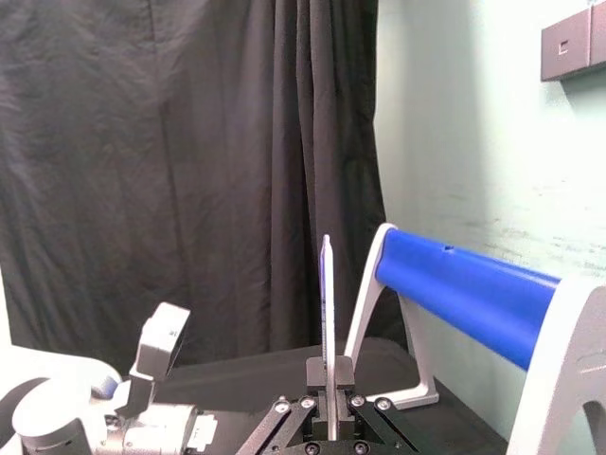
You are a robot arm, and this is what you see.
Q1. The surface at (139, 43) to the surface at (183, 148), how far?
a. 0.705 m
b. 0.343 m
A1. b

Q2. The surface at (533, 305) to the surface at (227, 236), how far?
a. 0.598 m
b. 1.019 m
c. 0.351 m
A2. b

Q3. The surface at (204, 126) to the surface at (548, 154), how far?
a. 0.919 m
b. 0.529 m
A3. a

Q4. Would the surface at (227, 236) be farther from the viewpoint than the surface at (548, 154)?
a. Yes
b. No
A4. a

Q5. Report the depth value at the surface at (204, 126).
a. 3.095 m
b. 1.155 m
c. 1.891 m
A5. b

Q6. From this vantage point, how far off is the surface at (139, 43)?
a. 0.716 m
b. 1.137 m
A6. b

